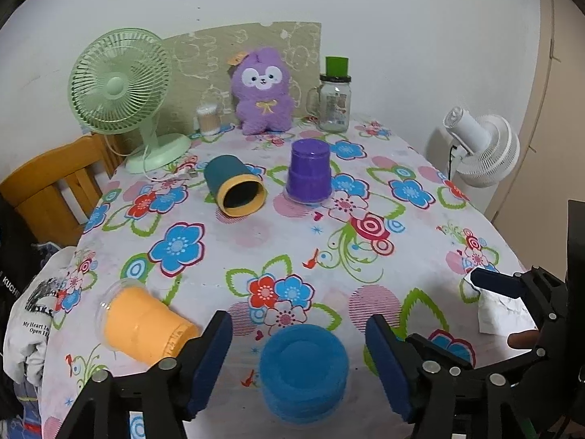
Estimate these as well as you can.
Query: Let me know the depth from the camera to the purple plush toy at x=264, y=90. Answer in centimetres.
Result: 46.9 cm
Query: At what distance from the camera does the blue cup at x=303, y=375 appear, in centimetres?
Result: 12.7 cm
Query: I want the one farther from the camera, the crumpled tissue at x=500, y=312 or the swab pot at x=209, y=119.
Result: the swab pot
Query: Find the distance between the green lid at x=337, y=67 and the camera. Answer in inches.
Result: 16.7 in
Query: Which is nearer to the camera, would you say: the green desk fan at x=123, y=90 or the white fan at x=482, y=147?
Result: the green desk fan
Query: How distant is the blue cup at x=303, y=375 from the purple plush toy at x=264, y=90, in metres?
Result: 0.552 m
